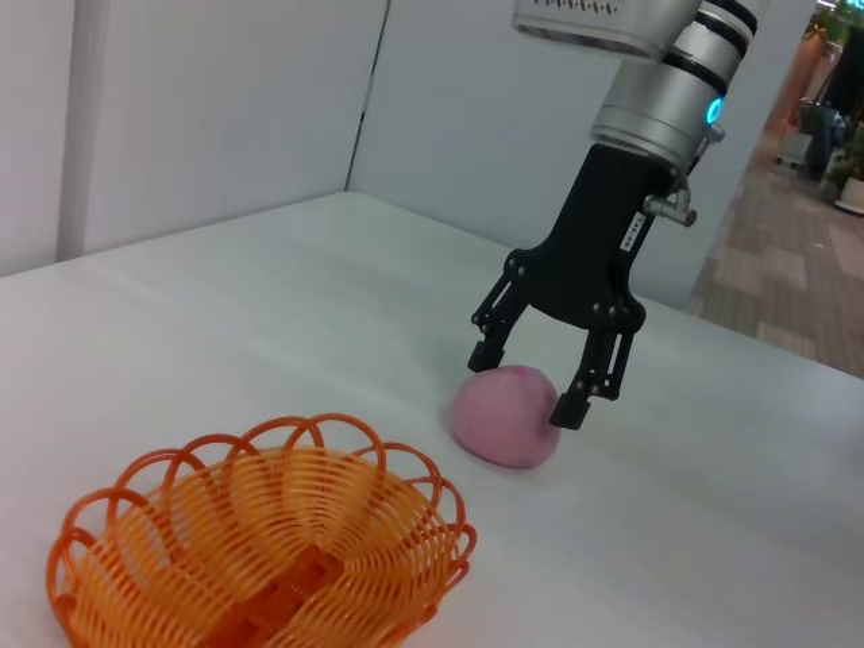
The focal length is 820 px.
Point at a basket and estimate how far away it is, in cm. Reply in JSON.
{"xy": [286, 546], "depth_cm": 33.9}
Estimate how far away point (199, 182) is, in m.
0.676
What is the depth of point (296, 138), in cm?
78.8
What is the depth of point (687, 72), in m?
0.406
